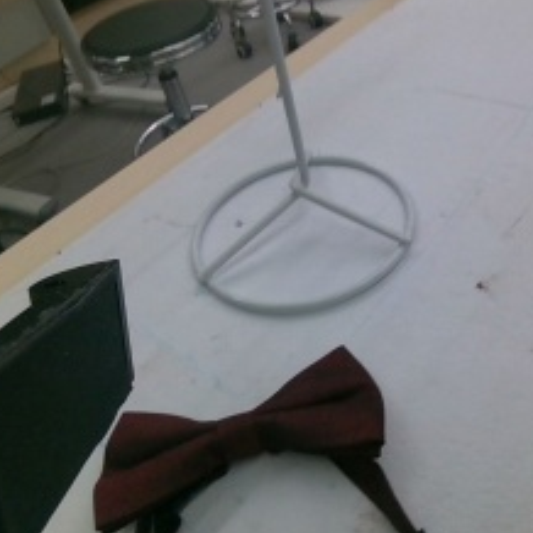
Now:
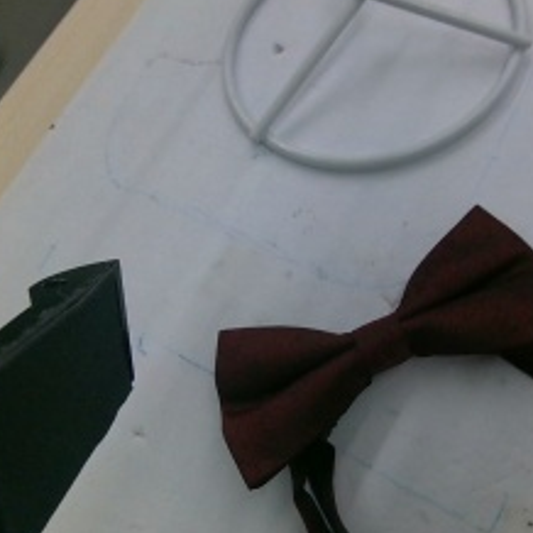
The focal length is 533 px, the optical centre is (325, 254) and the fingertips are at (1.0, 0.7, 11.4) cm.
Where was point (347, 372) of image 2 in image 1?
[203, 449]
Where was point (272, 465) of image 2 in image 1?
[121, 512]
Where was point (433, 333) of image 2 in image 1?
[276, 428]
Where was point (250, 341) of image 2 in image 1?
[141, 422]
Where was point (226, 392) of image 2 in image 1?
[110, 458]
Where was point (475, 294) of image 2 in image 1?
[319, 406]
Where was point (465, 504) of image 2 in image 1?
out of view
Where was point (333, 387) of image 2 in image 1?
[189, 458]
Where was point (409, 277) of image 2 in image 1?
[277, 390]
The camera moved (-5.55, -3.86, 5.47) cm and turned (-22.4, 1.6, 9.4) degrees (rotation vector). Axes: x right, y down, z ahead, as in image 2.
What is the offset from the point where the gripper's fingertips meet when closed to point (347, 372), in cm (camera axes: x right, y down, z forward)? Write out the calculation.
In image 1: (203, 449)
Lens distortion: small
Without the rotation = (203, 449) rotated by (22.4, -1.6, -9.4) degrees = (211, 251)
Parallax in x = 211 - 347 = -136 px
Pixels from centre = 211 - 325 = -114 px
Depth = (focal length * move right - pixels from centre * move ahead) / parallax = (533 * (-5.55) - (-114) * 5.47) / (-136) = (-2958.15 - (-623.58)) / (-136) = -2334.57 / (-136) = 17.2 cm
Right of the camera = (x - centre x) * depth / focal length = (347 - 325) * 17.2 / 533 = 0.7 cm
Down from the camera = (y - centre y) * depth / focal length = (372 - 254) * 17.2 / 533 = 3.8 cm
From the fingertips = (right, down, depth) - fingertips = (0.7, 3.8, 17.2) - (1.0, 0.7, 11.4) = (-0.3, 3.1, 5.8) cm
Is that point where the fingertips would close? no
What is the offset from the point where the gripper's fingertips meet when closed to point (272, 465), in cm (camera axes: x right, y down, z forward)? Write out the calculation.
In image 1: (121, 512)
Lens distortion: small
Without the rotation = (121, 512) rotated by (22.4, -1.6, -9.4) degrees = (151, 315)
Parallax in y = 315 - 465 = -150 px
Pixels from centre = 315 - 254 = 61 px
Depth = (focal length * move down - pixels from centre * move ahead) / parallax = (533 * (-3.86) - 61 * 5.47) / (-150) = (-2057.38 - 333.67) / (-150) = -2391.05 / (-150) = 15.9 cm
Right of the camera = (x - centre x) * depth / focal length = (272 - 325) * 15.9 / 533 = -1.6 cm
Down from the camera = (y - centre y) * depth / focal length = (465 - 254) * 15.9 / 533 = 6.3 cm
From the fingertips = (right, down, depth) - fingertips = (-1.6, 6.3, 15.9) - (1.0, 0.7, 11.4) = (-2.6, 5.6, 4.5) cm
Is that point where the fingertips would close? no
